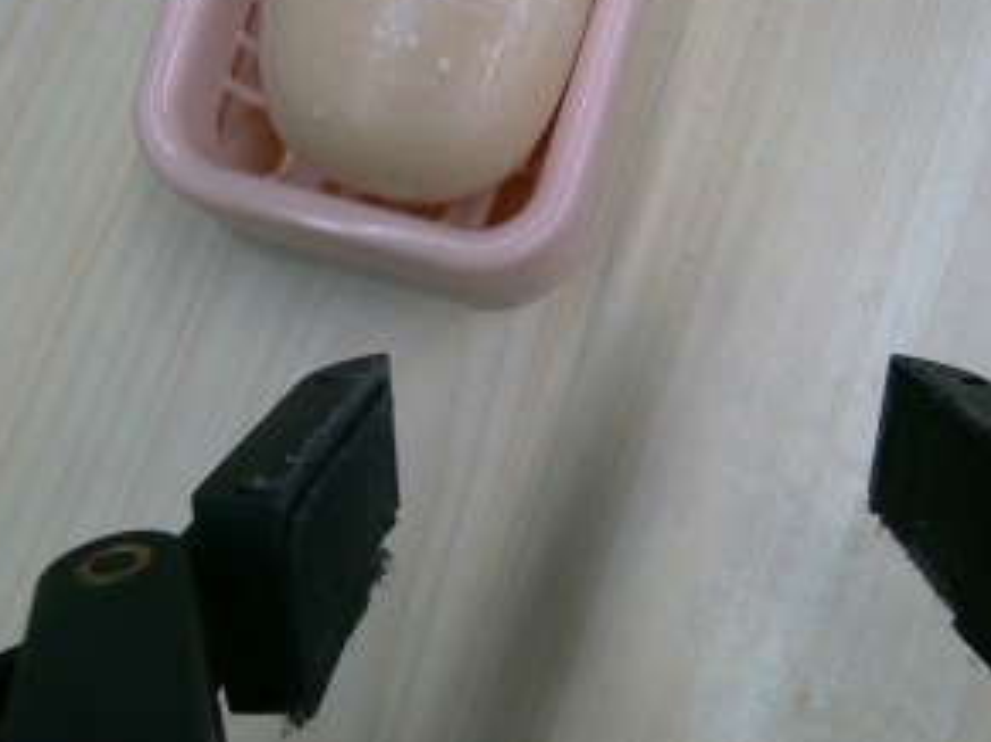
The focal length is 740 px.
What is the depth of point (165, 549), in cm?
6.6
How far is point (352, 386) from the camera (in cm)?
8.7
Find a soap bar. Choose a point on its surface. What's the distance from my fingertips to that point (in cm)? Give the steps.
Where the fingertips would meet: pixel (635, 406), depth: about 11.4 cm
Soap bar: pixel (420, 39), depth: about 12.3 cm
Forward = object depth - fingertip depth = 12.3 - 11.4 = 0.9 cm
Right of the fingertips: about -3.5 cm
Down from the fingertips: about -6.1 cm
Distance = sqrt(forward^2 + right^2 + down^2) = sqrt(0.9^2 + (-3.5)^2 + (-6.1)^2) = 7.1 cm
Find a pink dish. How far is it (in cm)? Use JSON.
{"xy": [488, 246], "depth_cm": 13.2}
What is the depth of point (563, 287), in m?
0.164
